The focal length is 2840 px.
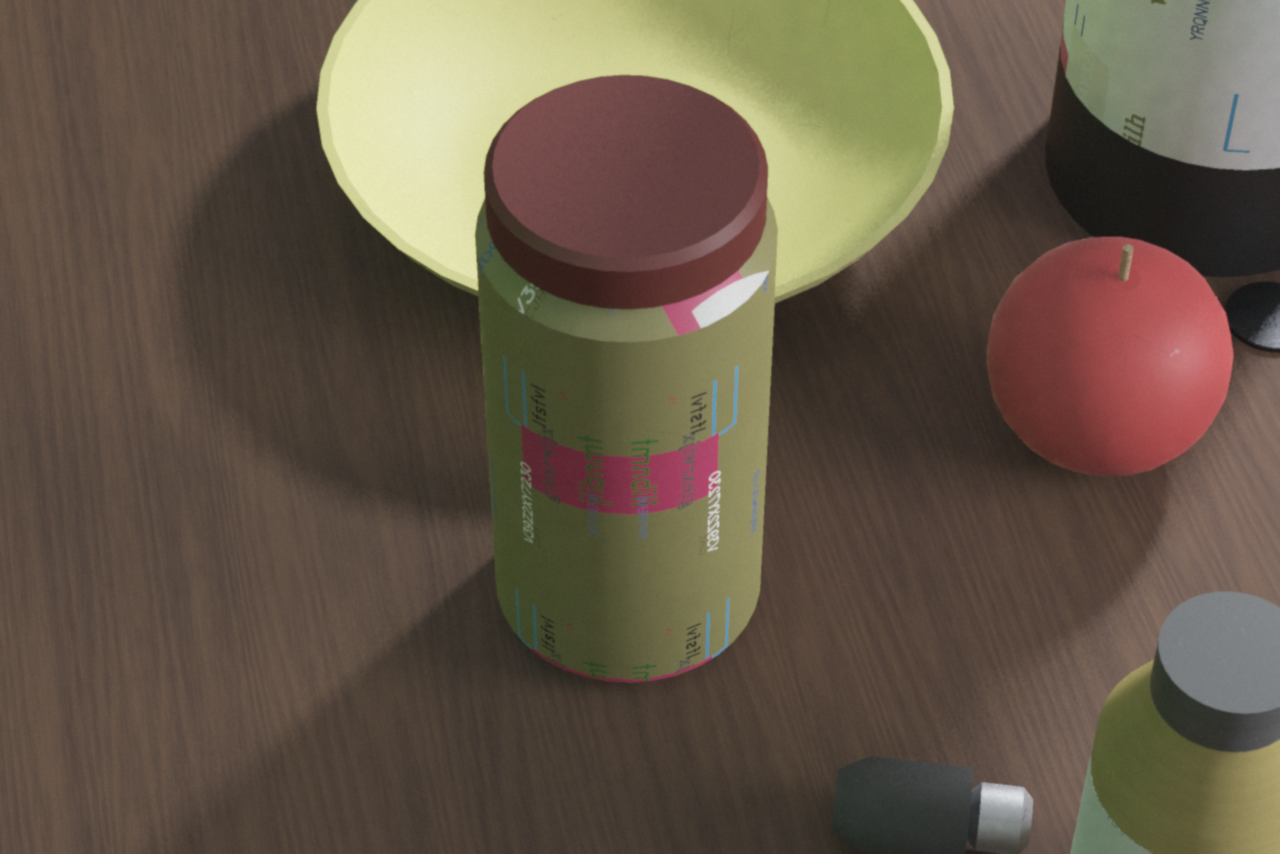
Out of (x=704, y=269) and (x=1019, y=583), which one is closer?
(x=704, y=269)

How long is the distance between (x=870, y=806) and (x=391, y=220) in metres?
0.22

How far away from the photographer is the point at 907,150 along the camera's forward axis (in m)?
0.77

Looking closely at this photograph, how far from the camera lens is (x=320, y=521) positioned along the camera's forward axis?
715 mm

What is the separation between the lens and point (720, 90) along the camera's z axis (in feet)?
2.68

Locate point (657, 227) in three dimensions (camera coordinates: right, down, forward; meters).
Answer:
(0.004, -0.041, 0.580)

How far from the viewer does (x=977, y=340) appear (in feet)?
2.48

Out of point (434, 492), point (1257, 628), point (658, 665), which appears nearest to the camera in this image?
point (1257, 628)

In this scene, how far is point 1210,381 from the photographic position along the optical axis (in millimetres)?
694

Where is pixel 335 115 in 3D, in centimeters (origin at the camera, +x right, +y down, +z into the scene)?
(-8.2, -8.4, 76.8)

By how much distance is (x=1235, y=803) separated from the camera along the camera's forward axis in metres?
0.56

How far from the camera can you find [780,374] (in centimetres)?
74.8

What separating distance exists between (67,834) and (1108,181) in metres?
0.32

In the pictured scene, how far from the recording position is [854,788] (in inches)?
25.11

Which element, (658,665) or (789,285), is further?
(789,285)

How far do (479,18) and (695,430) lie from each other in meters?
0.24

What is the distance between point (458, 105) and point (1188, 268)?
0.721 feet
